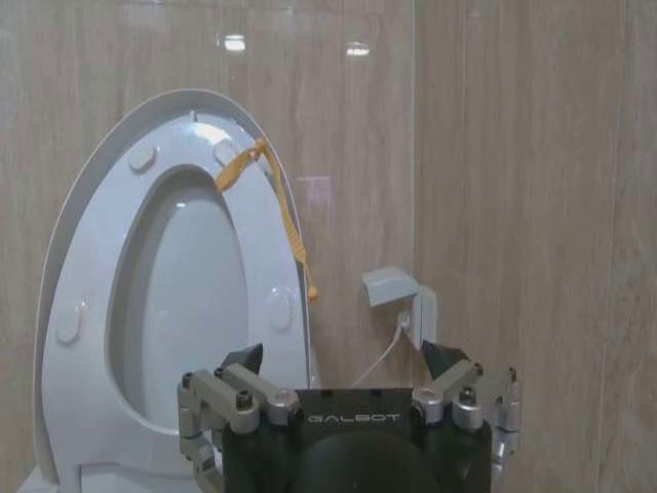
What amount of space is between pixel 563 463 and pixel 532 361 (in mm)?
94

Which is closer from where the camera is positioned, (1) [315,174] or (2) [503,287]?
(2) [503,287]

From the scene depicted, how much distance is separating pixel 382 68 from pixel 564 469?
722 mm

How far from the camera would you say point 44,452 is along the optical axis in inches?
17.94

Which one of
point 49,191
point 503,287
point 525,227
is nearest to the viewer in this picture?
point 525,227

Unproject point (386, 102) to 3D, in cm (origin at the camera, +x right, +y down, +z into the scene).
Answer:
(14.2, -27.7, 84.6)

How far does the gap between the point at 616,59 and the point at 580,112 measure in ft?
0.16

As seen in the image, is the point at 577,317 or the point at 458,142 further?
the point at 458,142

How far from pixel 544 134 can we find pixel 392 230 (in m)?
0.46

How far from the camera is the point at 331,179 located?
83.7cm

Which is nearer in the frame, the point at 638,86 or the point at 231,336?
the point at 638,86

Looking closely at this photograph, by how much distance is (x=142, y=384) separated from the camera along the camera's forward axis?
0.50 m

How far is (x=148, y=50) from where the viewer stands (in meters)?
0.77

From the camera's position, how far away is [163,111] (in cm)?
56.9

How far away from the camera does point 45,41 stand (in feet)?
2.42

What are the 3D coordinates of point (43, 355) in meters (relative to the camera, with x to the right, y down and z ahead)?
(-0.404, 0.117, 0.455)

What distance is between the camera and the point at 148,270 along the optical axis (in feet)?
1.75

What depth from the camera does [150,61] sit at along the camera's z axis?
77.0 centimetres

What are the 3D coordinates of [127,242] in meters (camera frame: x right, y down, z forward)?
(-0.313, -0.003, 0.502)

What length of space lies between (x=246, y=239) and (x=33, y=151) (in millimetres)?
609

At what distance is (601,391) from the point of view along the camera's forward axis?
33.6cm

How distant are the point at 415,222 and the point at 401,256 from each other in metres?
0.07

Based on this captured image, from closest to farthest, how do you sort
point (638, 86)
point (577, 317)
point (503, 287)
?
point (638, 86), point (577, 317), point (503, 287)
